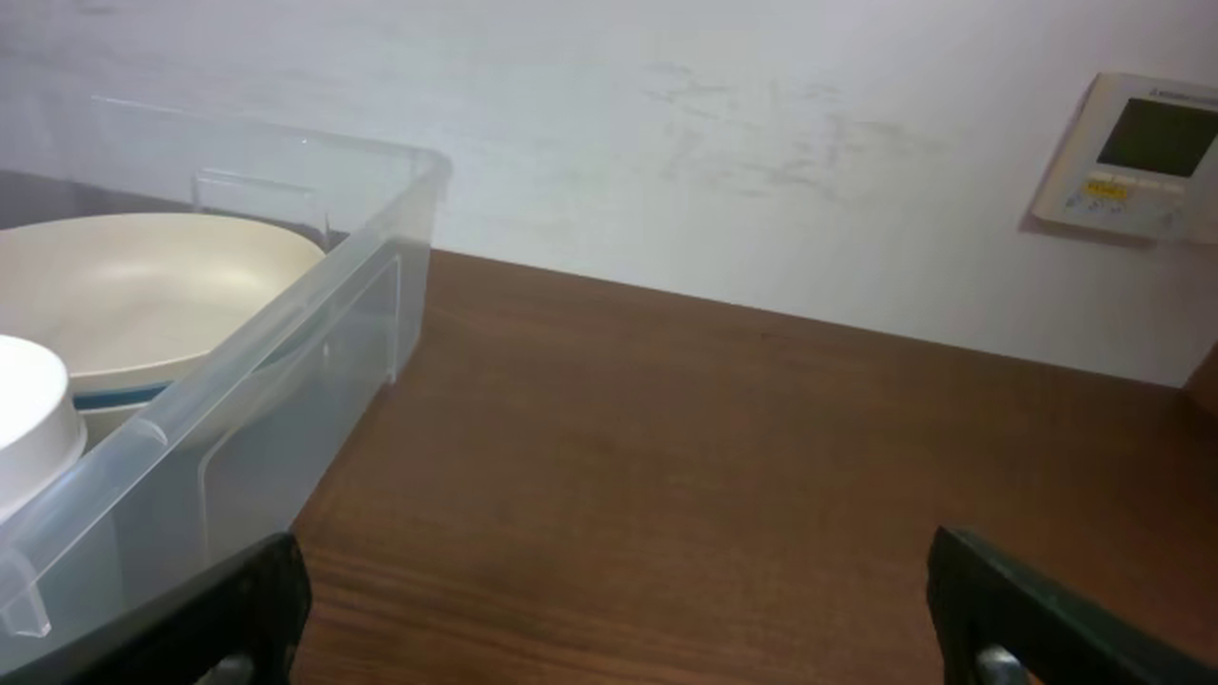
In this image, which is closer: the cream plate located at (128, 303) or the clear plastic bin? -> The clear plastic bin
